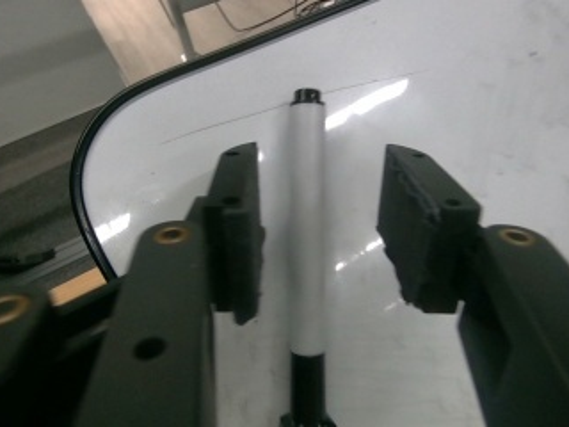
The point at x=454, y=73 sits 0.133 m from the camera.
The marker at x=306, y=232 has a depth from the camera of 0.106 m.
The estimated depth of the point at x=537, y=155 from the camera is 0.141 m.
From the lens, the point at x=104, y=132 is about 0.105 m away.
